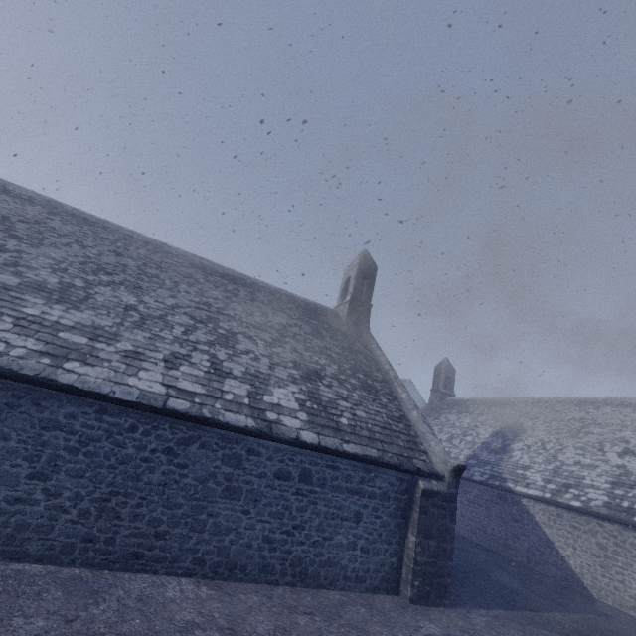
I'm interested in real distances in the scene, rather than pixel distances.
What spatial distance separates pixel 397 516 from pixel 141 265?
36.5 ft

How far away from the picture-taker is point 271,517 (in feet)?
22.8

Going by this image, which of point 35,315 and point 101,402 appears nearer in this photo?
point 101,402

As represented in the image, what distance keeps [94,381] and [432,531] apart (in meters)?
8.54

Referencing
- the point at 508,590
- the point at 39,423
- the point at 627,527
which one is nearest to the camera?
the point at 39,423

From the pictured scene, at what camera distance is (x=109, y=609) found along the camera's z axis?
15.5 ft

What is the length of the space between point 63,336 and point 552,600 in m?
15.9

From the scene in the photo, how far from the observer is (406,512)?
8.24 metres

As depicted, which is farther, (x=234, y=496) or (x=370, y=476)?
(x=370, y=476)

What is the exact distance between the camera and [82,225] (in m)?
12.0

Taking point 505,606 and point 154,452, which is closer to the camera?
point 154,452

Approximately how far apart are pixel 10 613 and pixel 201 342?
5733 mm

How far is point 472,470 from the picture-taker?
18156 millimetres

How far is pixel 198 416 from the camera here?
6664 mm

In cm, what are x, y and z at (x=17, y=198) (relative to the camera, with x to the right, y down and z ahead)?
(-1093, -435, 1156)

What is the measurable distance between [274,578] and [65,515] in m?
4.23

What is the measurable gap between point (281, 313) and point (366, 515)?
25.0 ft

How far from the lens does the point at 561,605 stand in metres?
9.91

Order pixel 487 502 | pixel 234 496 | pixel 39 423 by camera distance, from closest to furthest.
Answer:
pixel 39 423, pixel 234 496, pixel 487 502

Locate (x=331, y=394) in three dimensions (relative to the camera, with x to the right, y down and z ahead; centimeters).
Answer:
(41, 230, 963)

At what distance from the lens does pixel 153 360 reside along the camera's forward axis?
7.46 meters

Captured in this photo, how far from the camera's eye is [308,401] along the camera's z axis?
8797 mm

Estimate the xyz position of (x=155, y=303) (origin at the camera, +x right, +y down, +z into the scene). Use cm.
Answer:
(-483, -43, 945)
